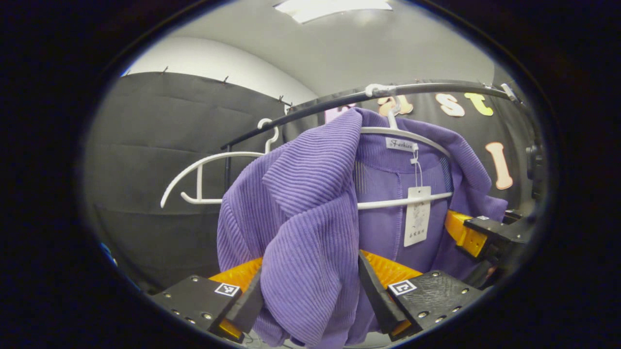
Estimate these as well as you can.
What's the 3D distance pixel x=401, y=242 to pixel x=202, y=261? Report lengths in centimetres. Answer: About 111.7 cm
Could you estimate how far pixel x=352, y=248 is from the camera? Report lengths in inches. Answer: About 4.5 in
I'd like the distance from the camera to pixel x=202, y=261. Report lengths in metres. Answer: About 0.683 m
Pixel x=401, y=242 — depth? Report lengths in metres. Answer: About 0.178 m
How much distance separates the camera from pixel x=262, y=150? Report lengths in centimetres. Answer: About 114.3 cm
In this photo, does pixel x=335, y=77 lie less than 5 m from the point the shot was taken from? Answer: Yes
